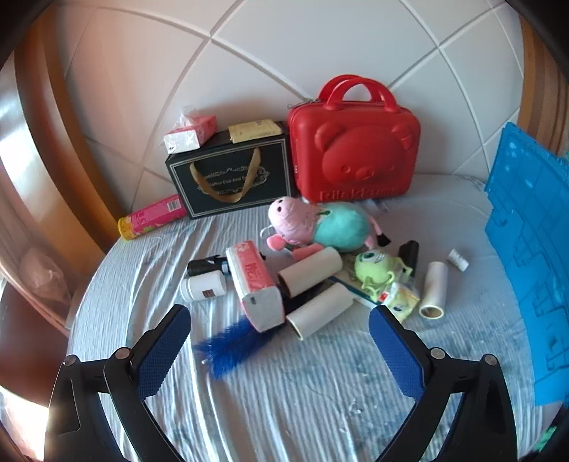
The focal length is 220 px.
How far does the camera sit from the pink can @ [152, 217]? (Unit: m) Approximately 0.506 m.
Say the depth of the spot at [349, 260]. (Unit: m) Approximately 0.388 m.
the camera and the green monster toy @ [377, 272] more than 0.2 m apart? Yes.
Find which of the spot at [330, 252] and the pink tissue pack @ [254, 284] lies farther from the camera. The spot at [330, 252].
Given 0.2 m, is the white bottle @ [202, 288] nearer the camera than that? No.
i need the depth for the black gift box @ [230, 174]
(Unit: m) Approximately 0.471 m.
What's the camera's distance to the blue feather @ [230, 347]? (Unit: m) Approximately 0.304 m.
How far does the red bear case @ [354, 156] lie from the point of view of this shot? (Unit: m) Approximately 0.399 m.
